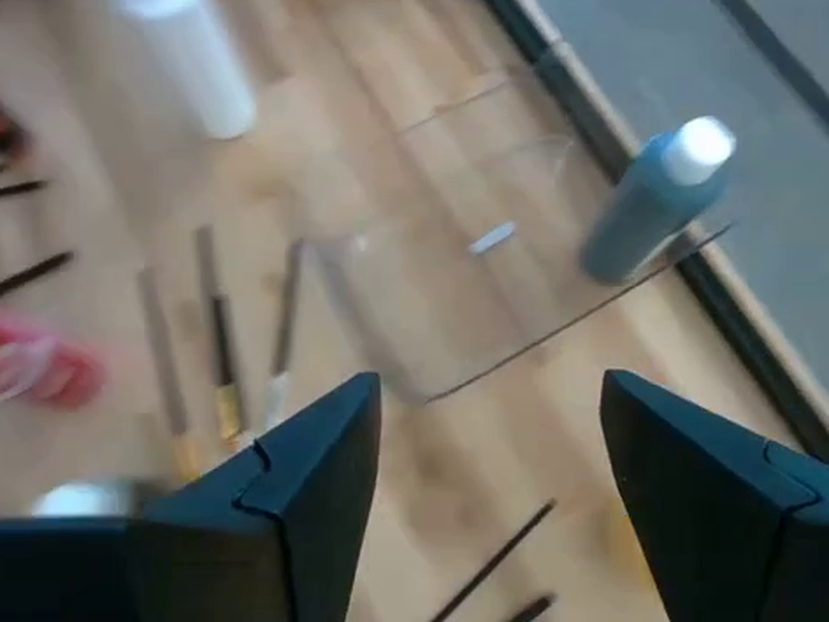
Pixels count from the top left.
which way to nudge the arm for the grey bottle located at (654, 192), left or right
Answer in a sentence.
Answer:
With the gripper as reference, the grey bottle located at (654, 192) sits to the right.
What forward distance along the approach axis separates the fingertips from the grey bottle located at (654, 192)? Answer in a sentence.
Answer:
The forward offset of the grey bottle located at (654, 192) from the gripper's fingertips along the gripper's pointing direction is 8.7 in.
